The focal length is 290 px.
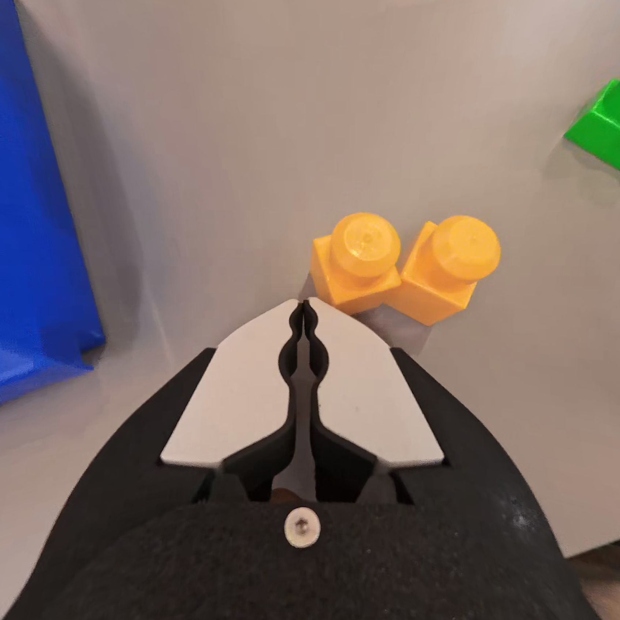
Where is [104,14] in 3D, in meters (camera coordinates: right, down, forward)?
(-0.140, -0.200, 0.207)

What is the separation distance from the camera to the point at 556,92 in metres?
0.206

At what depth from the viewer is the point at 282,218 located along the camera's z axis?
17.6cm

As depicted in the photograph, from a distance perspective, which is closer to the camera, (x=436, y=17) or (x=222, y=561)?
(x=222, y=561)

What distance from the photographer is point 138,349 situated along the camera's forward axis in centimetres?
15.4

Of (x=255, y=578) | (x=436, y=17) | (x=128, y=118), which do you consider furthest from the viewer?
(x=436, y=17)

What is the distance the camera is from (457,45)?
8.38 inches

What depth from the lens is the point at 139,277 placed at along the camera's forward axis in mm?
164

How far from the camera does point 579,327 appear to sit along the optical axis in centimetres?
16.7

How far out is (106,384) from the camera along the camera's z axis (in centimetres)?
14.9

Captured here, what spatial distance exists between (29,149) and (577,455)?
1.040 ft

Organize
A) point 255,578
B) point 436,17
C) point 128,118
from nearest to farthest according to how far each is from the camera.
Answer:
1. point 255,578
2. point 128,118
3. point 436,17

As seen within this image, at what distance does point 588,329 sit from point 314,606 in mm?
203

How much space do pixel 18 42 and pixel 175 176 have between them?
0.125 meters

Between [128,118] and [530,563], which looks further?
[128,118]

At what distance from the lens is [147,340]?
0.155 m

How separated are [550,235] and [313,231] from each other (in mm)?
142

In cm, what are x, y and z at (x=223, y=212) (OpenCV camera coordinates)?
(-5.1, -5.7, 17.5)

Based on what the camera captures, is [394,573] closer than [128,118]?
Yes

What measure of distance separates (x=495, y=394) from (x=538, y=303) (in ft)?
0.195

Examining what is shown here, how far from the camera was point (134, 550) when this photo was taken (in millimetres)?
44

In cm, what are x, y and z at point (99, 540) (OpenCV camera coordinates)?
(-3.6, 4.0, 4.8)

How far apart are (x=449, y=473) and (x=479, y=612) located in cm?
2.3
